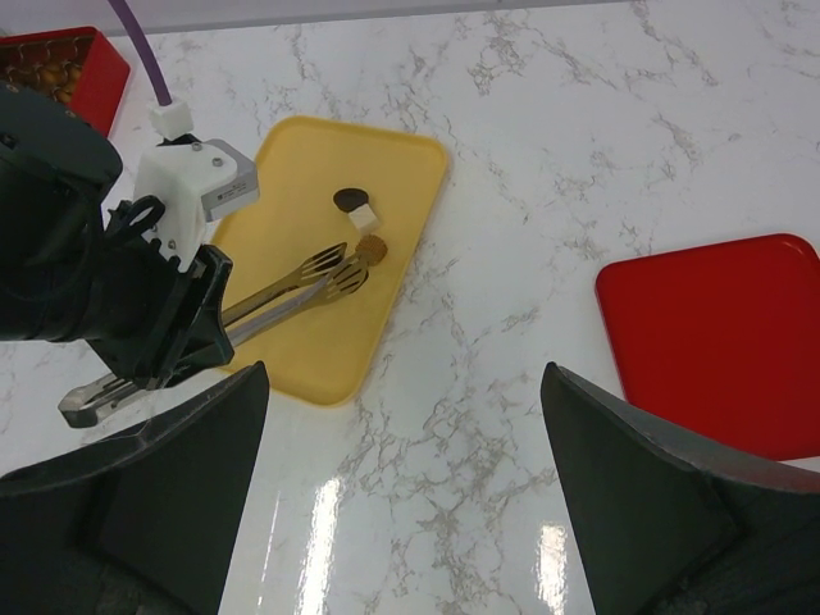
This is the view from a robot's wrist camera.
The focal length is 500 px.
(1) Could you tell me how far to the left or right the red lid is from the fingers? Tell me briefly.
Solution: 26.2 cm right to line up with the red lid.
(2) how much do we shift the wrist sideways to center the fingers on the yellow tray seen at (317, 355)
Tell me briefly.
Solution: Just about 8.4 cm left.
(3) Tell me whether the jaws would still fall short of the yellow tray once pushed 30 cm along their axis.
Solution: No.
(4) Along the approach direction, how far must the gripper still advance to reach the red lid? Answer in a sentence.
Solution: That'd be 17.9 cm.
